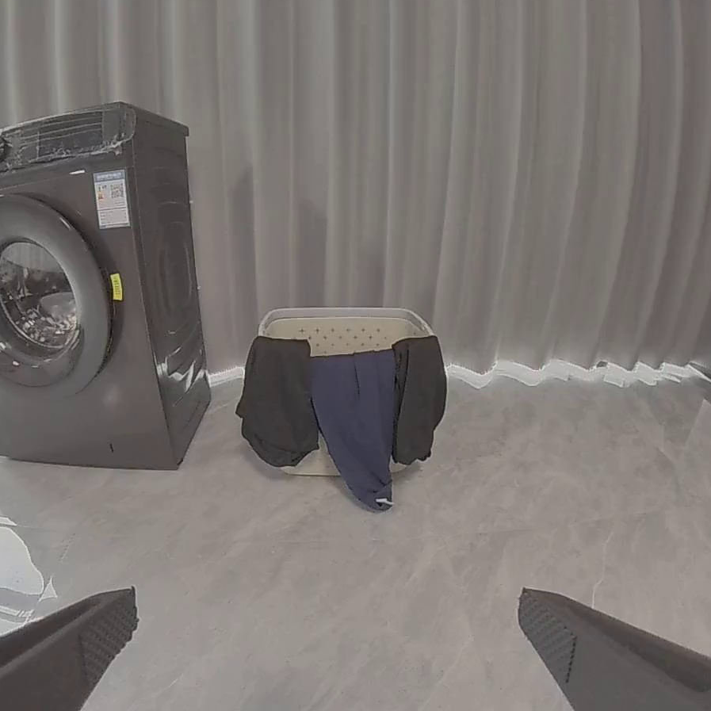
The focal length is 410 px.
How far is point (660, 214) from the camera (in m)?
1.188
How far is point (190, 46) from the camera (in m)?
0.982
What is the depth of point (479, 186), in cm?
120.8
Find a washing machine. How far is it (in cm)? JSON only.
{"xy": [55, 224], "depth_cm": 72.5}
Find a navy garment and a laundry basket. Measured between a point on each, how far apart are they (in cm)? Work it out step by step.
Navy garment: at (350, 385), depth ≈ 84.2 cm
Laundry basket: at (334, 330), depth ≈ 108.2 cm
Gap across the image ≈ 14.7 cm
Depth gap = 108.2 - 84.2 = 24.0 cm
Straight-line distance = √(gap across the image² + depth gap²) = √(14.7² + 24.0²) = 28.1 cm
